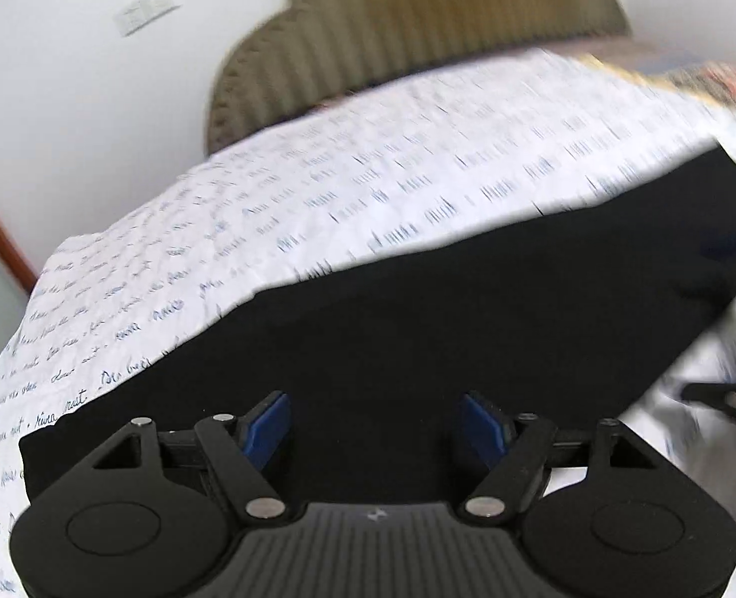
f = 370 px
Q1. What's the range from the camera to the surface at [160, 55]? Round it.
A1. The depth is 0.80 m.

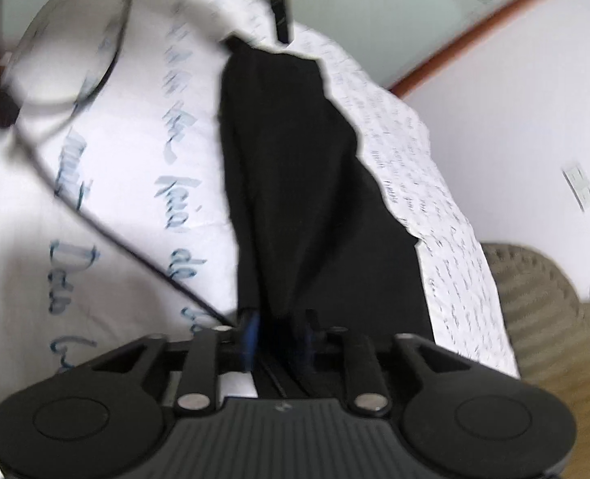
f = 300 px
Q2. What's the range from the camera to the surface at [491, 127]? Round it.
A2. The depth is 0.97 m.

